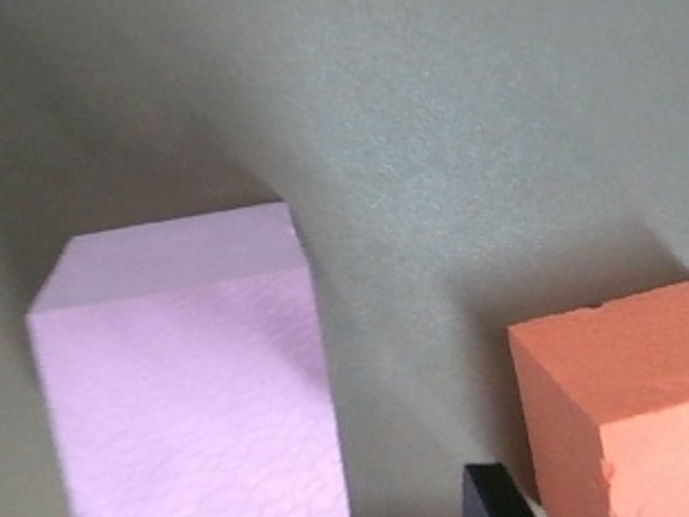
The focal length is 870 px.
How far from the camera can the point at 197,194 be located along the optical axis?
0.23 m

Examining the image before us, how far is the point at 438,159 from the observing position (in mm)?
239

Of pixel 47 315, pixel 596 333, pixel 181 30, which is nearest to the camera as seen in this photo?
pixel 47 315

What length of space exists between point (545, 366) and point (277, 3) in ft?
0.38

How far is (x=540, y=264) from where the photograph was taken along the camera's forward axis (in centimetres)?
25.3

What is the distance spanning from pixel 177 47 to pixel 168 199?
0.134ft

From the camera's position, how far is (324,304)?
0.24m

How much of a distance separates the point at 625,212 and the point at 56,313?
162mm

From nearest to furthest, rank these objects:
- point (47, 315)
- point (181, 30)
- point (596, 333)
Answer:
point (47, 315), point (181, 30), point (596, 333)

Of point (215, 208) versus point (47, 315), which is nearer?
point (47, 315)

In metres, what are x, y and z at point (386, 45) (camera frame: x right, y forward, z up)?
(0.011, 0.229, 0.057)

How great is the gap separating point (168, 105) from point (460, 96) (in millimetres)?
79

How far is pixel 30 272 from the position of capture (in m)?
0.23

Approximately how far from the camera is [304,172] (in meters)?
0.23

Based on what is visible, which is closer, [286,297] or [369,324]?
[286,297]

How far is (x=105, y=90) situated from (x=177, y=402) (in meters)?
0.09

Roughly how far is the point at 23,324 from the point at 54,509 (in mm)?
56

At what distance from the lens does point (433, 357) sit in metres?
0.26

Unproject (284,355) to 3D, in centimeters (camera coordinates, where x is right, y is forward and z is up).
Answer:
(-1.3, 17.9, -1.9)

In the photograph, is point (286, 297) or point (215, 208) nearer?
point (286, 297)

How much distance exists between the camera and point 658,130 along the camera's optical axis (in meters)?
0.25

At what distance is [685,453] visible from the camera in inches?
8.15

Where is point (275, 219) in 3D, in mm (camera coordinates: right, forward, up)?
(-18, 217, 10)
